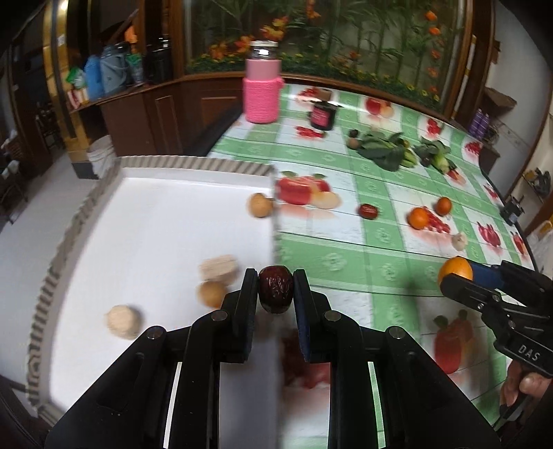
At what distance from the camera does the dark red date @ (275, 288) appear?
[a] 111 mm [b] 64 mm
[a]
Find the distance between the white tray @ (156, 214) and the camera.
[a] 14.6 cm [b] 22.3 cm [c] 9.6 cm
[b]
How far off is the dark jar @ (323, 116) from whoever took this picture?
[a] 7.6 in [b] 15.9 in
[b]
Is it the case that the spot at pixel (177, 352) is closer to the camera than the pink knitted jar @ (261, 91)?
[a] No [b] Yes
[b]
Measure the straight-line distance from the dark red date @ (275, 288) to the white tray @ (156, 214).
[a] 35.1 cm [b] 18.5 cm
[b]
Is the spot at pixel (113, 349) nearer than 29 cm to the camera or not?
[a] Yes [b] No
[a]
